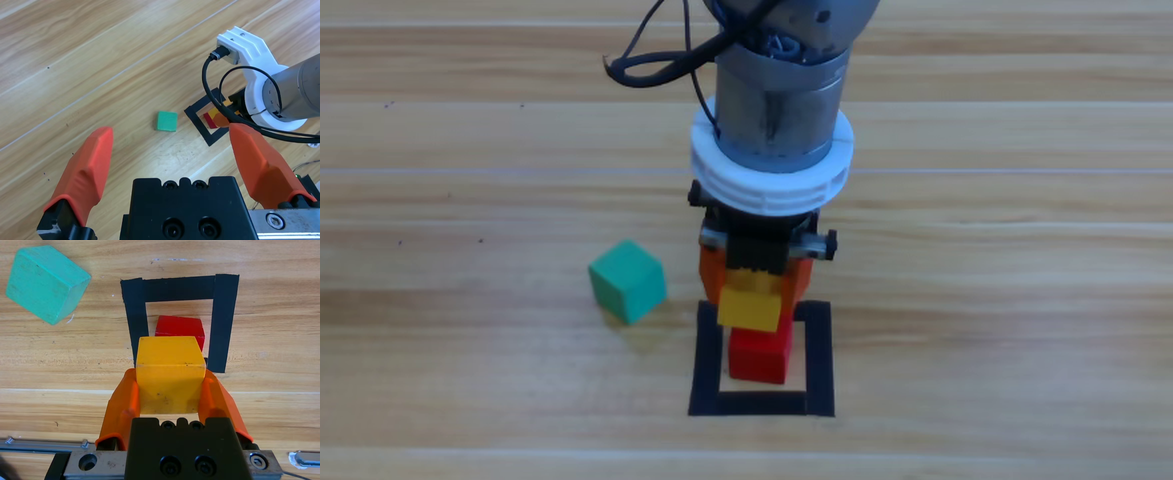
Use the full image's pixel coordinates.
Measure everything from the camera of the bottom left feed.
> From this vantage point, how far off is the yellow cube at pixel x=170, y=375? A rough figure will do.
approx. 12 cm
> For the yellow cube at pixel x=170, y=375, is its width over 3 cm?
yes
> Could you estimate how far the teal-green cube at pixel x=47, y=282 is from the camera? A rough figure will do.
approx. 14 cm
